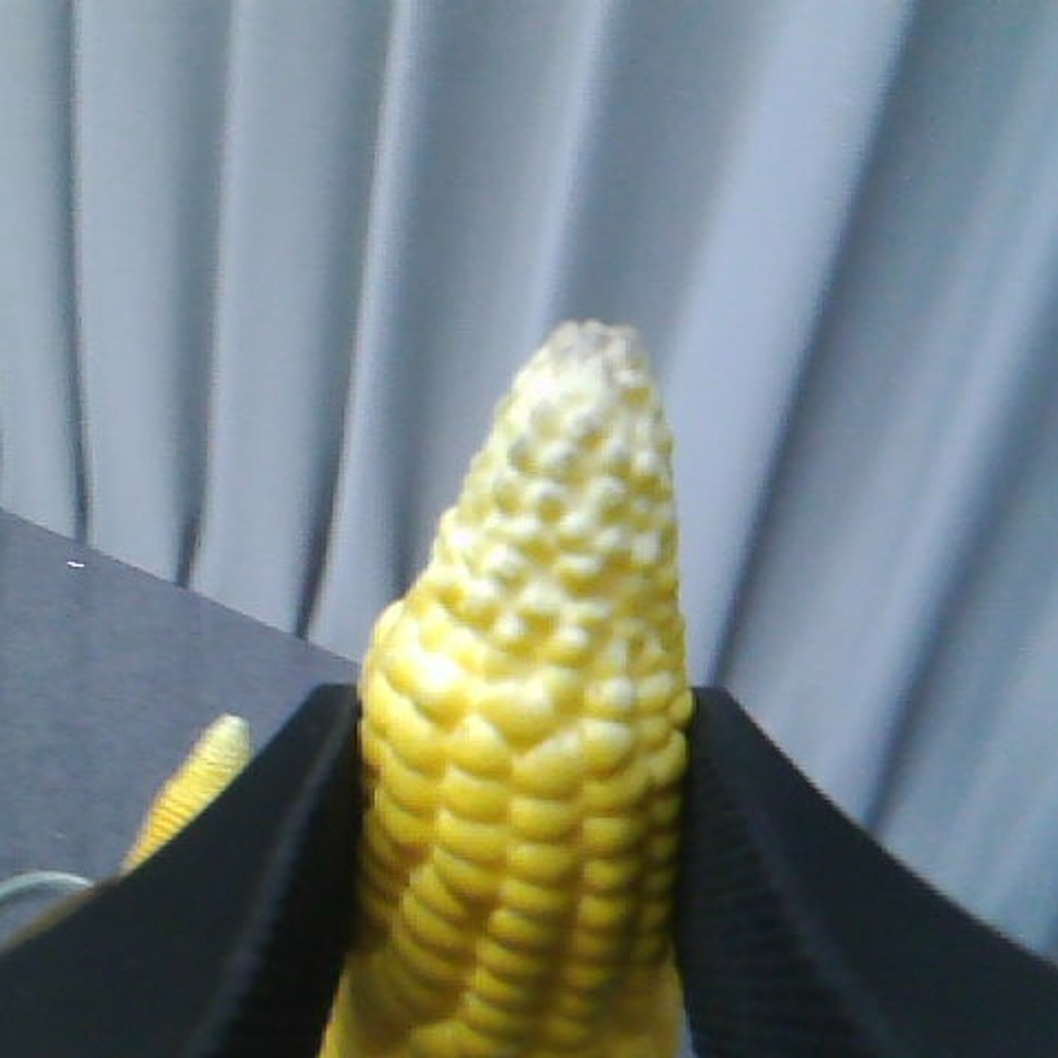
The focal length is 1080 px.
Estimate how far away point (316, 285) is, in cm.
76.9
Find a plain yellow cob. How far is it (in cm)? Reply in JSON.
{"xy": [527, 695], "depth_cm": 9.9}
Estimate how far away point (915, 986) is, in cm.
6.6
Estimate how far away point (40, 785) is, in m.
0.715
